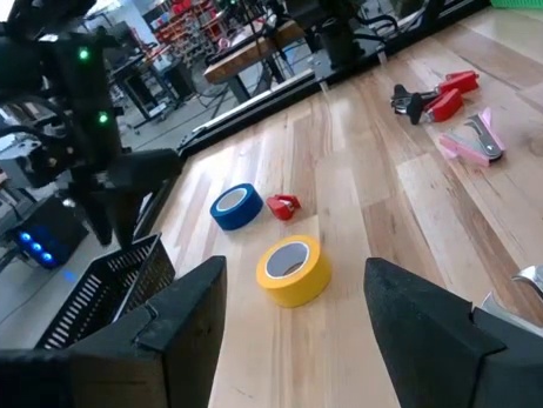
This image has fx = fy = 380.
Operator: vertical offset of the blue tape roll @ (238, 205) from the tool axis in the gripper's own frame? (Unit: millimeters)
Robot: down: 86
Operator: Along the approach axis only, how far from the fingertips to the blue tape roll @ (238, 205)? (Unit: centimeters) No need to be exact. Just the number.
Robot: 33
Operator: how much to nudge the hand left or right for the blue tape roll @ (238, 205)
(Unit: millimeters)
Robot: left: 48
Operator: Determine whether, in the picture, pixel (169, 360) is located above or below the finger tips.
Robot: below
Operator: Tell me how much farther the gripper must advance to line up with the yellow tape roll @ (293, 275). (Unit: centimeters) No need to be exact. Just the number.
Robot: 17
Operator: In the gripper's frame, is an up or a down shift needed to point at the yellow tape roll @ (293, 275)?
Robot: down
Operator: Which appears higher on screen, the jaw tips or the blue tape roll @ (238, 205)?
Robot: the blue tape roll @ (238, 205)
